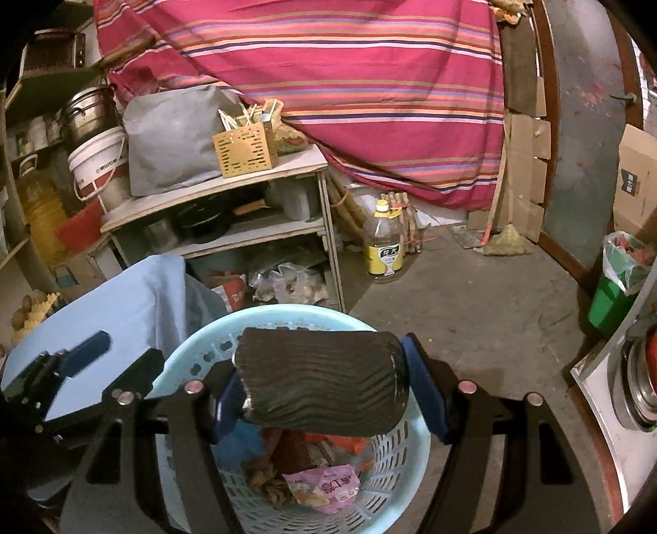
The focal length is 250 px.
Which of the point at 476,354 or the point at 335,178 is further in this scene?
the point at 335,178

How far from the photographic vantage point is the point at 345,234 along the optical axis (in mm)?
1107

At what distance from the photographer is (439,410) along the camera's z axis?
0.225ft

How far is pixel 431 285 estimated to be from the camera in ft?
3.29

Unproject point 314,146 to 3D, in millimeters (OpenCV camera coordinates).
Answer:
(-59, -465, 874)

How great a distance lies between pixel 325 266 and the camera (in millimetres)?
1016

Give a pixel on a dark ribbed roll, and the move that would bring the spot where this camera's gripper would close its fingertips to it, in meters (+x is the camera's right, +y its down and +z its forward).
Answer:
(325, 390), offset (-0.003, 0.009, -0.042)

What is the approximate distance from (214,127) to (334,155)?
52.3 centimetres

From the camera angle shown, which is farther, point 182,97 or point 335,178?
point 335,178

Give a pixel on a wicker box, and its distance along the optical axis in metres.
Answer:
(246, 152), 0.589 metres

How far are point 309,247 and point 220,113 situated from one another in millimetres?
611

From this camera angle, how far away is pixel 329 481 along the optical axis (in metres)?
0.21

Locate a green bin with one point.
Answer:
[616,284]

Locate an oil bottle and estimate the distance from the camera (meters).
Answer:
(384, 242), 0.952 meters

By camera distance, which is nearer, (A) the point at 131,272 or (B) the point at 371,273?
(A) the point at 131,272

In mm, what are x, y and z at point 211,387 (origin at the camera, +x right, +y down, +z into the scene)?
(-42, 42, 75)

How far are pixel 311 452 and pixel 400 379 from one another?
0.915 feet

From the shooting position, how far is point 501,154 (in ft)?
3.31

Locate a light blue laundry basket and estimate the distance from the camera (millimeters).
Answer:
(411, 452), 142 millimeters

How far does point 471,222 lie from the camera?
1.27 metres

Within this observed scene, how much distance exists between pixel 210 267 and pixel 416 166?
38.31 inches

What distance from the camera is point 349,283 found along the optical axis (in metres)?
1.06
